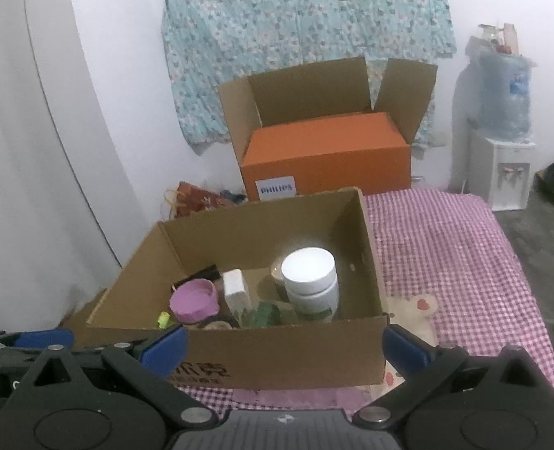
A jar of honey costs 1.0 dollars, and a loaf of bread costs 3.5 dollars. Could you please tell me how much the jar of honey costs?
The jar of honey costs 1.0 dollars.
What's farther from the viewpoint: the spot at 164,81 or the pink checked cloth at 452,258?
spot at 164,81
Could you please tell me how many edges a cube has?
A cube has twelve edges.
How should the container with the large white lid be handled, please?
Grip its sides gently, keeping it upright.
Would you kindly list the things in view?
In view are a cardboard box holding several containers, an orange box with raised flaps, a checked tablecloth, a patterned curtain, a large water bottle on a white stand, and the black gripper.
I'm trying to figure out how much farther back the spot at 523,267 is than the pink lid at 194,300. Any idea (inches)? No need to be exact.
18
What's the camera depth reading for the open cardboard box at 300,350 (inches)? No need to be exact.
9
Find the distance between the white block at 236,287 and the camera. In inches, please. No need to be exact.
15
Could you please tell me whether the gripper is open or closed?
The gripper is open.
